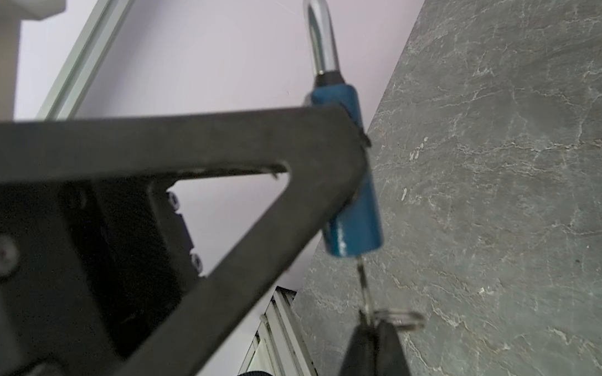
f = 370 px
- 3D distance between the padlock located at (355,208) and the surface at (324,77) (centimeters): 2.9
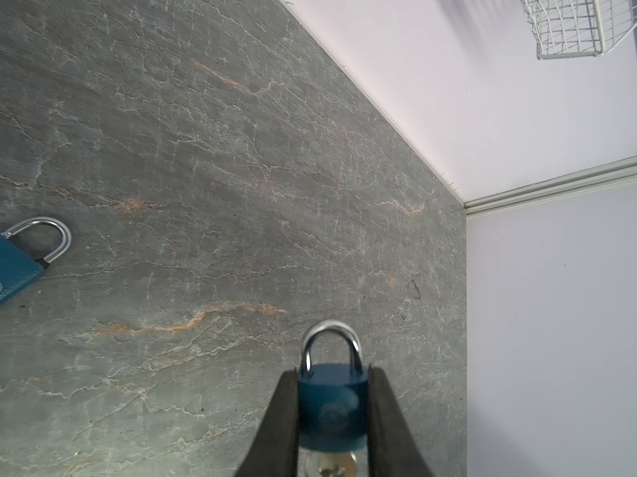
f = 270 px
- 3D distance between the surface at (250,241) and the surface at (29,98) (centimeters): 20.5
